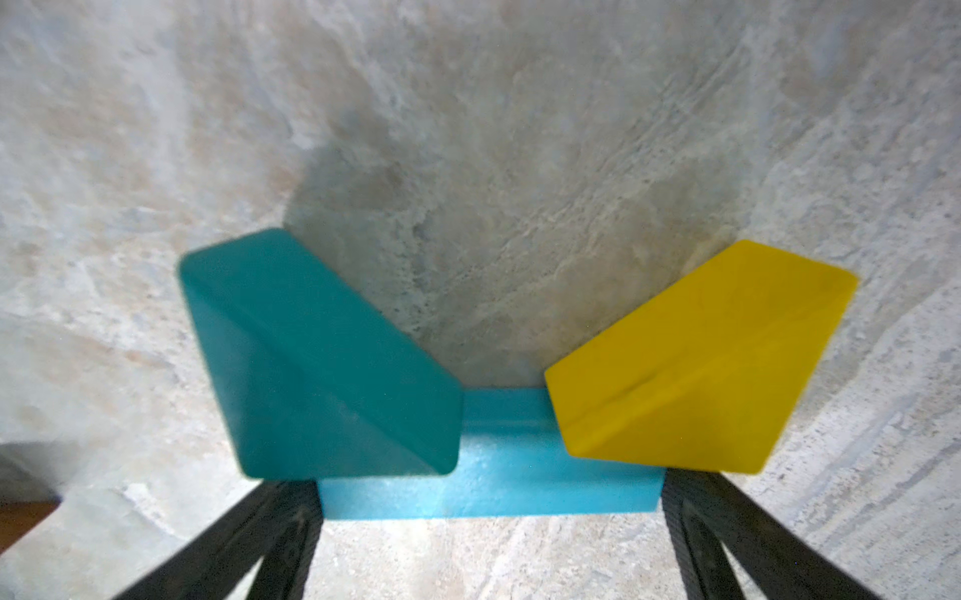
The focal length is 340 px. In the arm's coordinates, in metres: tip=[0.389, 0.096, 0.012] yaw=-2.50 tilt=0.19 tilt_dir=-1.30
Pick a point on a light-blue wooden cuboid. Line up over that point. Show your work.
Light-blue wooden cuboid: at (520, 442)
Going straight down, the gripper lands at: (490, 489)
Gap right in the picture ~ 0.006 m
Gap up in the picture ~ 0.020 m
Picture right, in the arm's axes = (cos(yaw), sin(yaw)) = (cos(-2.50), sin(-2.50)) = (-0.801, -0.598)
Picture up, in the arm's axes = (-sin(yaw), cos(yaw)) = (0.598, -0.801)
Move = gap right * picture right + gap up * picture up = 0.006 * (-0.801, -0.598) + 0.020 * (0.598, -0.801) = (0.007, -0.020) m
Goal = tip + move = (0.389, 0.096) + (0.007, -0.020) = (0.396, 0.076) m
Length of the move = sqrt(0.007**2 + (-0.020)**2) = 0.021 m
Lined up before the move (within 0.02 m)? 0.021 >= 0.02, so no
